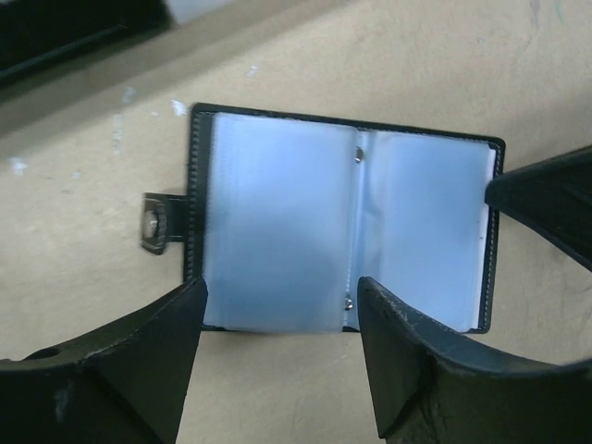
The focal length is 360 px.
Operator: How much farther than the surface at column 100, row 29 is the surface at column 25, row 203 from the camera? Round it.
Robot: 3 centimeters
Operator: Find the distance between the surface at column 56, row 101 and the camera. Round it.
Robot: 15 centimeters
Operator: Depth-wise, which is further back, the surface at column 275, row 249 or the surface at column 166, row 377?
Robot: the surface at column 275, row 249
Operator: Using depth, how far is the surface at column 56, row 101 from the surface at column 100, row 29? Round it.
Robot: 5 centimeters
